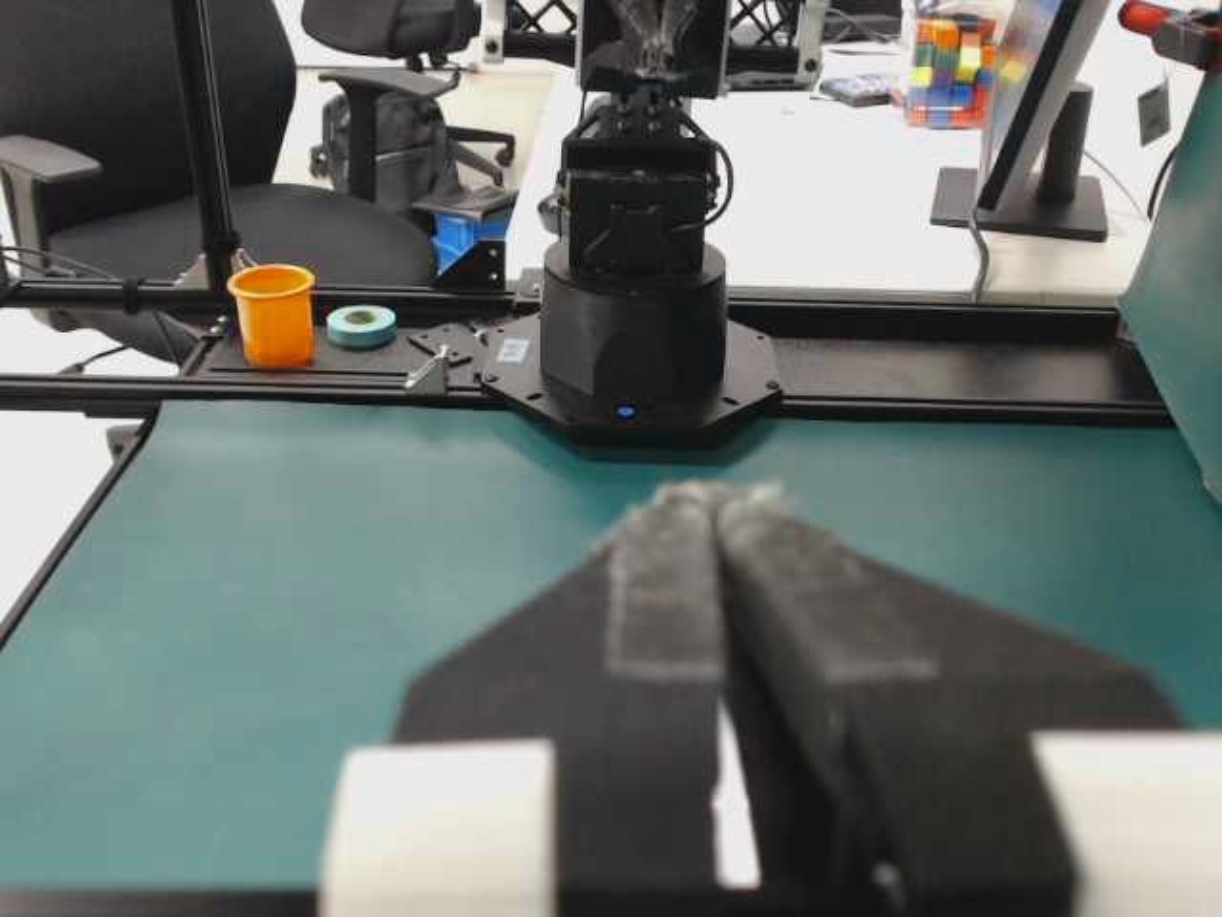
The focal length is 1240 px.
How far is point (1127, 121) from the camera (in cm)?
150.3
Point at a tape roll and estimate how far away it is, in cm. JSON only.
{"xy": [358, 325], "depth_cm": 89.9}
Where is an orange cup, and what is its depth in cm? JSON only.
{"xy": [270, 310], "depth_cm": 82.5}
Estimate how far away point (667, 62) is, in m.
0.645
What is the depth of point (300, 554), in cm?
65.5
